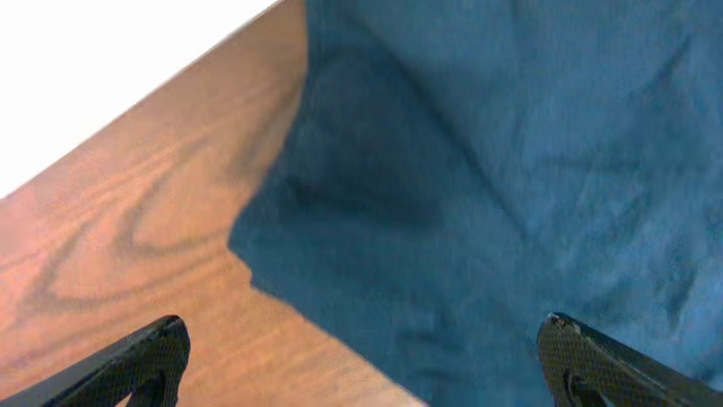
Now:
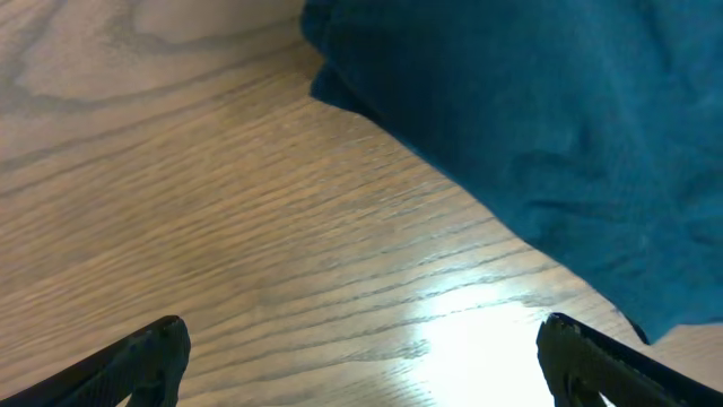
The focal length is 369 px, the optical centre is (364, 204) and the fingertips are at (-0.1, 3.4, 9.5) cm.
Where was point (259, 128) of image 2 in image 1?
[222, 309]
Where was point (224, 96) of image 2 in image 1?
[196, 284]
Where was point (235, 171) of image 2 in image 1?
[206, 344]
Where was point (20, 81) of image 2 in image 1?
[51, 289]
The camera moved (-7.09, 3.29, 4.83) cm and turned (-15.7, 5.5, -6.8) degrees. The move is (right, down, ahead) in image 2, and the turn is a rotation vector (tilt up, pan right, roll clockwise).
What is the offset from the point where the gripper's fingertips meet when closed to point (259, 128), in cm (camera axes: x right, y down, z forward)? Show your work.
Same point in image 1: (222, 309)
Lens distortion: small
With the camera's turn undone = (222, 309) rotated by (15.7, -5.5, 6.8) degrees = (179, 188)
Parallax in x = 179 - 259 = -80 px
Pixels from centre = 179 - 364 = -185 px
Depth = (focal length * move right - pixels from centre * move ahead) / parallax = (369 * (-7.09) - (-185) * 4.83) / (-80) = (-2616.21 - (-893.55)) / (-80) = -1722.66 / (-80) = 21.5 cm
Right of the camera = (x - centre x) * depth / focal length = (259 - 364) * 21.5 / 369 = -6.1 cm
Down from the camera = (y - centre y) * depth / focal length = (128 - 204) * 21.5 / 369 = -4.4 cm
Offset = (right, down, depth) - fingertips = (-6.1, -4.4, 21.5) - (-0.1, 3.4, 9.5) = (-6.0, -7.8, 12.0) cm
Between the fingers? no
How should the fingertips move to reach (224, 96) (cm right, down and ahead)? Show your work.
Same point in image 1: (196, 284)
Lens distortion: small
With the camera's turn undone = (196, 284) rotated by (15.7, -5.5, 6.8) degrees = (151, 160)
Parallax in x = 151 - 224 = -73 px
Pixels from centre = 151 - 364 = -213 px
Depth = (focal length * move right - pixels from centre * move ahead) / parallax = (369 * (-7.09) - (-213) * 4.83) / (-73) = (-2616.21 - (-1028.79)) / (-73) = -1587.42 / (-73) = 21.7 cm
Right of the camera = (x - centre x) * depth / focal length = (224 - 364) * 21.7 / 369 = -8.2 cm
Down from the camera = (y - centre y) * depth / focal length = (96 - 204) * 21.7 / 369 = -6.4 cm
Offset = (right, down, depth) - fingertips = (-8.2, -6.4, 21.7) - (-0.1, 3.4, 9.5) = (-8.1, -9.8, 12.2) cm
Between the fingers? no
